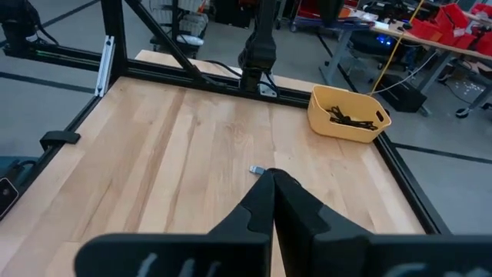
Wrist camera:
Work out how far the yellow bin located at (359, 106) is from the camera's viewpoint. Reply in plain English.
=> I'd estimate 71.7 centimetres.
how long is the thing, the yellow bin located at (359, 106)
Reply in plain English.
=> 21.3 centimetres.
